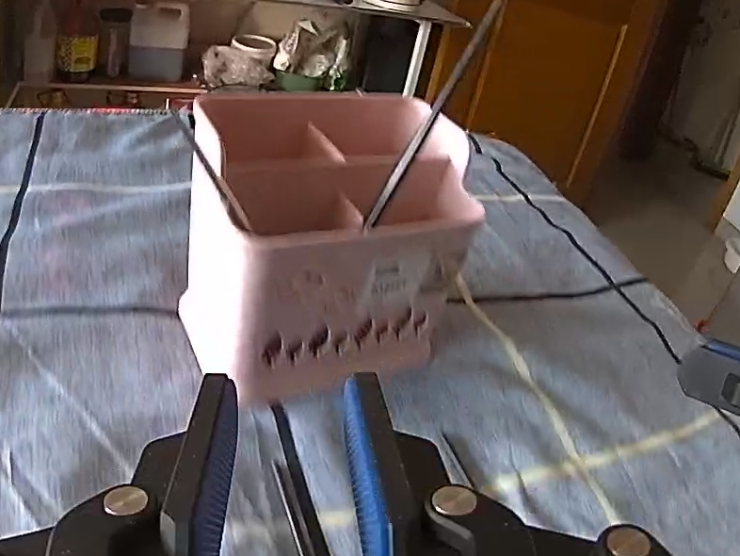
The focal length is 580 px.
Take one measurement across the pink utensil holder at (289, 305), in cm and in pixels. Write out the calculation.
True size ≈ 17.3 cm
Edge pixels: (328, 386), (334, 93)
Apparent size = √((334 − 328)² + (386 − 93)²) = 293 px
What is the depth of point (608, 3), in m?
1.49
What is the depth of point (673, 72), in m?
2.74
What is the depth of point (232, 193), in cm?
26.6
